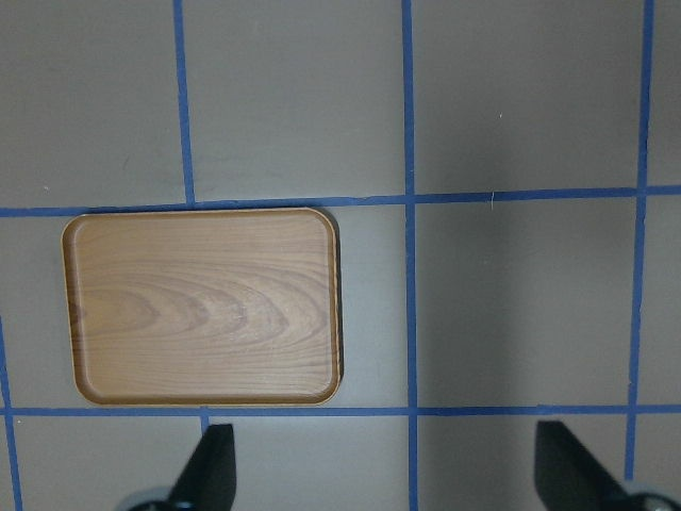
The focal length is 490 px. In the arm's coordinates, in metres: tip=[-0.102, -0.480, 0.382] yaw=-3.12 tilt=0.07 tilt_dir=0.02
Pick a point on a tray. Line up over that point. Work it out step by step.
Tray: pixel (199, 308)
Going straight down, the gripper lands at: (379, 272)
Gap right in the image ~ -0.204 m
Gap up in the image ~ -0.040 m
Image right, in the arm's axes = (cos(yaw), sin(yaw)) = (cos(-3.12), sin(-3.12)) = (-1.000, -0.022)
Image up, in the arm's axes = (-sin(yaw), cos(yaw)) = (0.022, -1.000)
Move = gap right * image right + gap up * image up = -0.204 * (-1.000, -0.022) + (-0.040) * (0.022, -1.000) = (0.203, 0.044) m
Goal = tip + move = (-0.102, -0.480) + (0.203, 0.044) = (0.101, -0.436) m
Length of the move = sqrt(0.203**2 + 0.044**2) = 0.208 m
Already lined up (within 0.02 m)? 0.208 >= 0.02, so no
